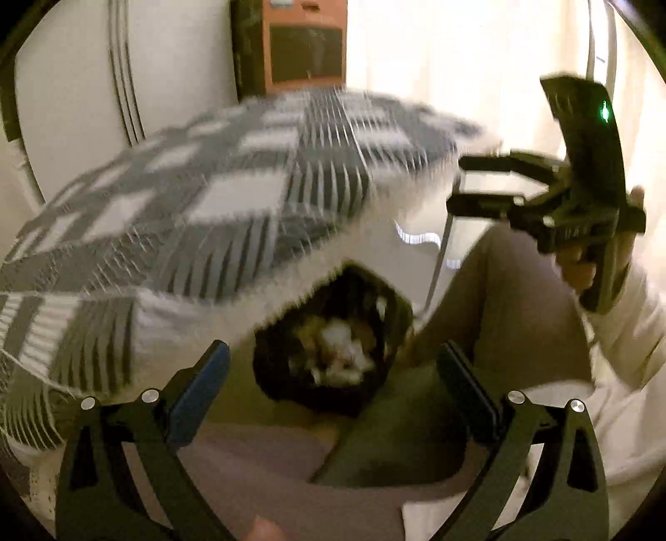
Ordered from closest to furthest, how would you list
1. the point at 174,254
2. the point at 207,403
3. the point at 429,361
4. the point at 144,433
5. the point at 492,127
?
1. the point at 144,433
2. the point at 207,403
3. the point at 174,254
4. the point at 429,361
5. the point at 492,127

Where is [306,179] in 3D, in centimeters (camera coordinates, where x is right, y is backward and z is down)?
(-2.2, -21.2, -7.9)

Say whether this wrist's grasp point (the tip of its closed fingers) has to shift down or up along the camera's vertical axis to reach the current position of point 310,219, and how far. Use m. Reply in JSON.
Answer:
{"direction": "up", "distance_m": 0.071}

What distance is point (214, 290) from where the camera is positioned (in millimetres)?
140

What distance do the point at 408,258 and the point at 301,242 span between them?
1.07 metres

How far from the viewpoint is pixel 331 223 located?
7.35 inches

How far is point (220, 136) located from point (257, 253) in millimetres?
299

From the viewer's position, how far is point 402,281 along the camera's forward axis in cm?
108.2

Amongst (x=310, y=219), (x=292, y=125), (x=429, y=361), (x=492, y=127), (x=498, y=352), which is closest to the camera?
(x=310, y=219)

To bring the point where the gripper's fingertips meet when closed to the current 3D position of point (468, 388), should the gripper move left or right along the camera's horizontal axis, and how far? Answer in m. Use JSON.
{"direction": "right", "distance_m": 0.050}

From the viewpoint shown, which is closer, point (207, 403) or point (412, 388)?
point (207, 403)

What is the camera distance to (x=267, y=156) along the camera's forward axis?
0.836 ft

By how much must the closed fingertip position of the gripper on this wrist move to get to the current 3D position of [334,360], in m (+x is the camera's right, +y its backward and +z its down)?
(0.004, -0.362, 0.144)

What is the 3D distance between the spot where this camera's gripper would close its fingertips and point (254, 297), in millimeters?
61

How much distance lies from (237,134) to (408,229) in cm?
112.5

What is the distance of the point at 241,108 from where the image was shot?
527 mm

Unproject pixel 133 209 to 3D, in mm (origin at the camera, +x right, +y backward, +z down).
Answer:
(-201, -197, -62)

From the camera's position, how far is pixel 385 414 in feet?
1.07

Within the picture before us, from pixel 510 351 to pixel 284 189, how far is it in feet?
1.01

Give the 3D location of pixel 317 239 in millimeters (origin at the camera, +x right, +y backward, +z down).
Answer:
(-11, -183, -22)

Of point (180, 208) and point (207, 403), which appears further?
point (180, 208)

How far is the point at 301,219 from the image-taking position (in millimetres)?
174

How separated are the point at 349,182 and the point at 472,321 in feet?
1.00

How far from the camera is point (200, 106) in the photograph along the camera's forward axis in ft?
2.75

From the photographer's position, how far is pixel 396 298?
447mm

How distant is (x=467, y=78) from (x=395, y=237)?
2.781 feet

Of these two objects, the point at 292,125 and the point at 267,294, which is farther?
the point at 292,125
